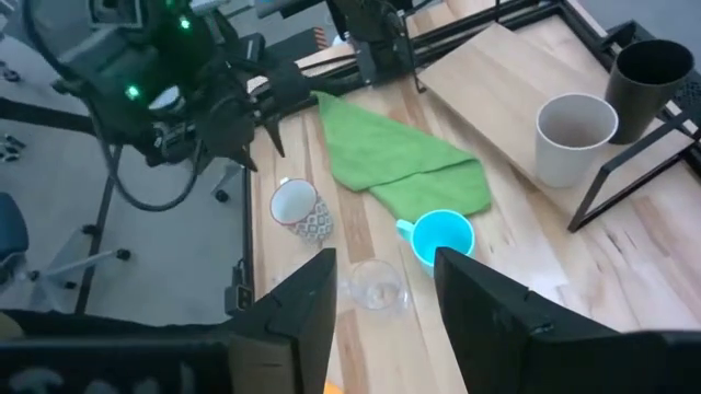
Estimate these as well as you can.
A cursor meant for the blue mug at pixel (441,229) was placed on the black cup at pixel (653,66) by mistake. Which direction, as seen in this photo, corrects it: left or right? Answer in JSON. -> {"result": "left"}
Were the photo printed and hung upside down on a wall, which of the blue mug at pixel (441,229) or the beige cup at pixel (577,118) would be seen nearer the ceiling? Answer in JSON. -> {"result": "the blue mug"}
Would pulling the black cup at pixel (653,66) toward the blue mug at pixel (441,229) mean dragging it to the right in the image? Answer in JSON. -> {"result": "no"}
